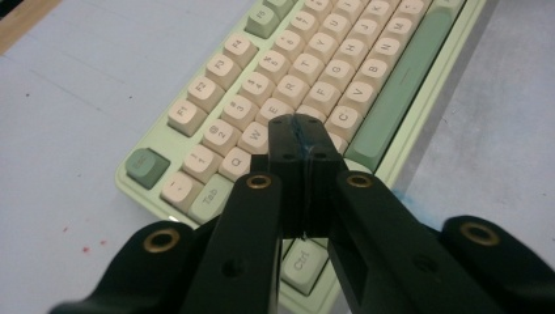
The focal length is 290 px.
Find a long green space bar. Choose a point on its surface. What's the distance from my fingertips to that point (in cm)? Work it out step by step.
Where the fingertips would meet: pixel (290, 145), depth ≈ 10.8 cm
Long green space bar: pixel (367, 149), depth ≈ 14.9 cm
Forward = object depth − fingertip depth = 14.9 − 10.8 = 4.1 cm
Right of the fingertips ≈ 4.2 cm
Down from the fingertips ≈ 0.1 cm
Straight-line distance = √(forward² + right² + down²) = √(4.1² + 4.2² + 0.1²) = 5.9 cm
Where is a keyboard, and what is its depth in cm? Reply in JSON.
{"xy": [343, 62], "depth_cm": 17.3}
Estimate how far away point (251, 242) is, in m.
0.058
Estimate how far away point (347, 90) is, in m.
0.165
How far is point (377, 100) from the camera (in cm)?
16.3
